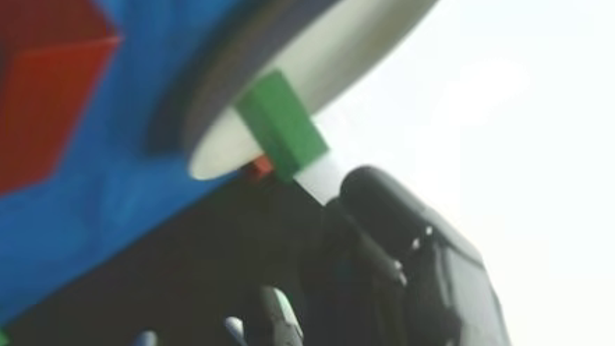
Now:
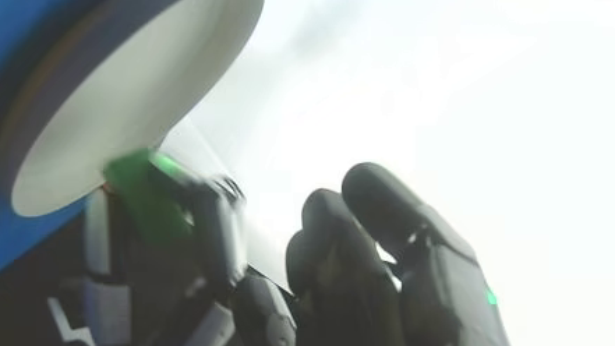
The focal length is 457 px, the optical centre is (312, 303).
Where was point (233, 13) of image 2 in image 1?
out of view
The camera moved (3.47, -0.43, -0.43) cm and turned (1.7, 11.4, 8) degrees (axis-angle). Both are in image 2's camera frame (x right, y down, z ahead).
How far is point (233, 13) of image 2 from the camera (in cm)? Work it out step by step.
In image 1: out of view, so can't triangulate
Estimated depth ≈ 29.5 cm
